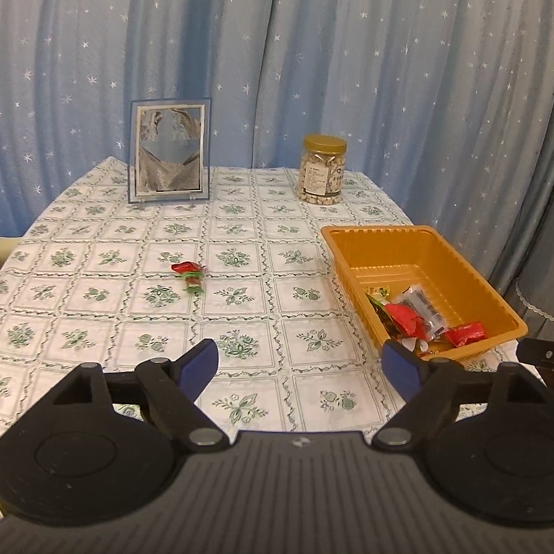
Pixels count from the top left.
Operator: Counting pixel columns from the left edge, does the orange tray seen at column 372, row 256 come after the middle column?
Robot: Yes
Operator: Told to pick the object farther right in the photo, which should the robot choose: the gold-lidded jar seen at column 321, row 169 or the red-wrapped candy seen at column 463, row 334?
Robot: The red-wrapped candy
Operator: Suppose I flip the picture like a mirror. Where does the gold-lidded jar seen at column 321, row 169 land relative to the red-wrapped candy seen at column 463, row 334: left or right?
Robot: Right
